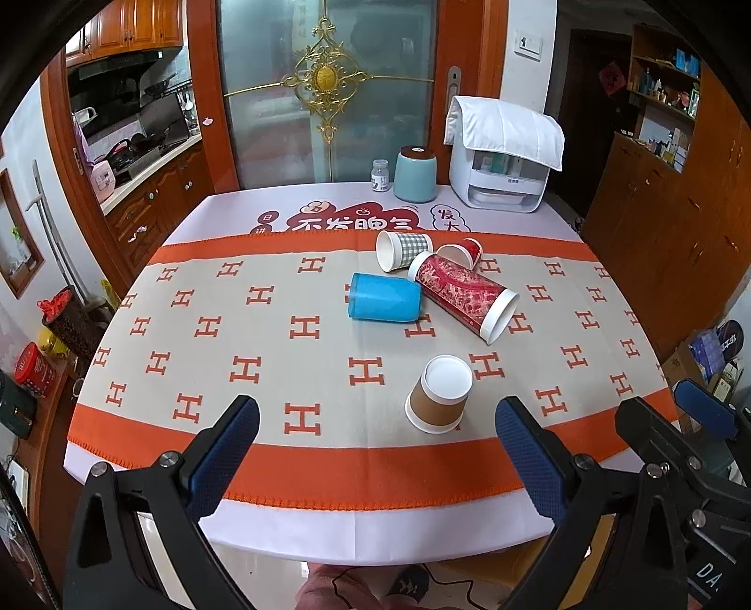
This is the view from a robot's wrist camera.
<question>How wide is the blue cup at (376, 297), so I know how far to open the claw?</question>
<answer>6.9 cm</answer>
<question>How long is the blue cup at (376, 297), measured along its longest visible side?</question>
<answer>10.6 cm</answer>
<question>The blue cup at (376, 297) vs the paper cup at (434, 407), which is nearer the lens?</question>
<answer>the paper cup</answer>
